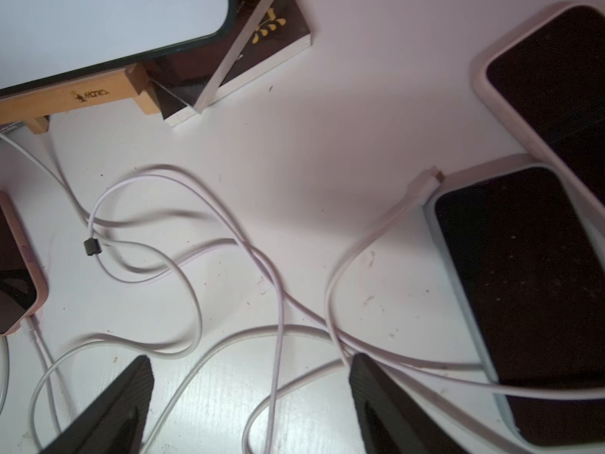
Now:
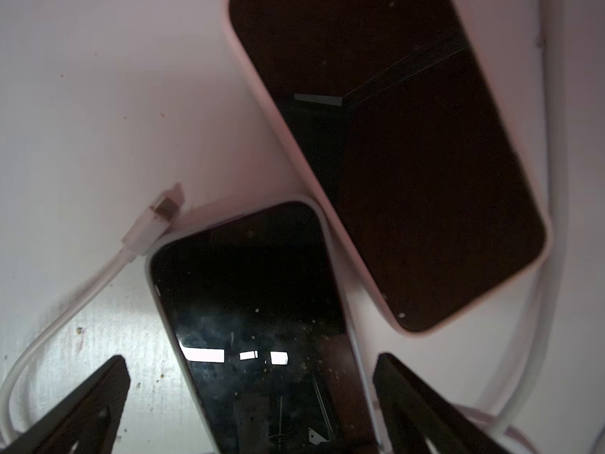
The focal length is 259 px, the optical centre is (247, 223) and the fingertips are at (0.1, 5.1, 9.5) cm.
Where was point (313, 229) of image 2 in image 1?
[554, 186]
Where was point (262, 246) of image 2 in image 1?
[513, 196]
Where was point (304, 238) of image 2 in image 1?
[544, 192]
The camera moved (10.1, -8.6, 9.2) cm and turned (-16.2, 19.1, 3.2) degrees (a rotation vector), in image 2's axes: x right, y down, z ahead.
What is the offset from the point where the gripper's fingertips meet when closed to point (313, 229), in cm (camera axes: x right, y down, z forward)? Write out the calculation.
Same point in image 1: (554, 186)
Lens distortion: small
Corrected for the turn = (554, 186) rotated by (16.2, -19.1, -3.2) degrees = (412, 114)
Disparity in y = 114 - 229 = -115 px
Pixels from centre = 114 - 223 = -109 px
Depth = (focal length * move down - pixels from centre * move ahead) / disparity = (259 * (-8.6) - (-109) * 9.2) / (-115) = (-2227.4 - (-1002.8)) / (-115) = -1224.6 / (-115) = 10.6 cm
Right of the camera = (x - centre x) * depth / focal length = (313 - 247) * 10.6 / 259 = 2.7 cm
Down from the camera = (y - centre y) * depth / focal length = (229 - 223) * 10.6 / 259 = 0.2 cm
From the fingertips = (right, down, depth) - fingertips = (2.7, 0.2, 10.6) - (0.1, 5.1, 9.5) = (2.6, -4.9, 1.1) cm
Would closing now pinch that exact spot? no
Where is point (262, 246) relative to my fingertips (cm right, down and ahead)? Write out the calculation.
Same point in image 1: (513, 196)
Lens distortion: small
Corrected for the turn = (513, 196) rotated by (16.2, -19.1, -3.2) degrees = (385, 122)
Disparity in y = 122 - 246 = -124 px
Pixels from centre = 122 - 223 = -101 px
Depth = (focal length * move down - pixels from centre * move ahead) / disparity = (259 * (-8.6) - (-101) * 9.2) / (-124) = (-2227.4 - (-929.2)) / (-124) = -1298.2 / (-124) = 10.5 cm
Right of the camera = (x - centre x) * depth / focal length = (262 - 247) * 10.5 / 259 = 0.6 cm
Down from the camera = (y - centre y) * depth / focal length = (246 - 223) * 10.5 / 259 = 0.9 cm
From the fingertips = (right, down, depth) - fingertips = (0.6, 0.9, 10.5) - (0.1, 5.1, 9.5) = (0.5, -4.2, 1.0) cm
Would closing now pinch that exact spot? no
